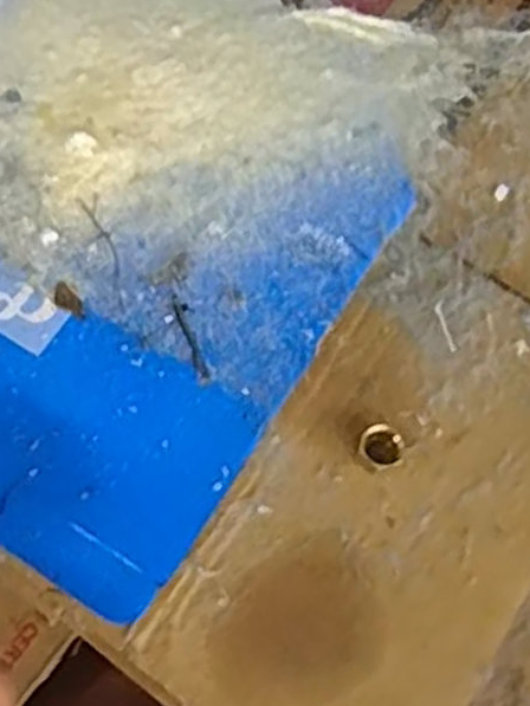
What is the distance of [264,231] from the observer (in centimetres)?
45.0

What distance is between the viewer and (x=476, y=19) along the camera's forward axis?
527 mm

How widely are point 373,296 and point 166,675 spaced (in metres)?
0.20

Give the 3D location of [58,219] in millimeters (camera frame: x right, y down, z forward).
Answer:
(-102, -66, 443)

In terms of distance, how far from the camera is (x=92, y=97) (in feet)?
1.54

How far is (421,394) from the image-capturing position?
0.43 meters

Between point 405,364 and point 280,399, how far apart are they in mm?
62

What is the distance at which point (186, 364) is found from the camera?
42.0 centimetres

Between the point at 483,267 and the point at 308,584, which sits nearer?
the point at 308,584

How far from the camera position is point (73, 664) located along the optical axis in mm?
487

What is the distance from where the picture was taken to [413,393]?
429 millimetres

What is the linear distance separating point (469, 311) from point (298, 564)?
14.7 cm

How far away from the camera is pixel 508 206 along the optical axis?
1.560ft

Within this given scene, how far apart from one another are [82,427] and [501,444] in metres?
0.19

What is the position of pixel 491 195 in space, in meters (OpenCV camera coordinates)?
(0.114, -0.081, 0.477)

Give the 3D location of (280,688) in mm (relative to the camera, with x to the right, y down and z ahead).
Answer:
(6, 135, 377)

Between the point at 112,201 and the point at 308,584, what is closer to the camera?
the point at 308,584

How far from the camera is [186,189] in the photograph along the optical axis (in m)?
0.45

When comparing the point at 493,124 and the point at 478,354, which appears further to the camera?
the point at 493,124

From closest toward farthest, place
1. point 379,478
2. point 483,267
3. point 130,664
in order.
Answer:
point 130,664 < point 379,478 < point 483,267

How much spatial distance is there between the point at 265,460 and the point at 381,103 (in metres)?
0.21

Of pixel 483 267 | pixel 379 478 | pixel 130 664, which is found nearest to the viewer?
pixel 130 664

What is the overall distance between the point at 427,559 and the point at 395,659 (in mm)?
43
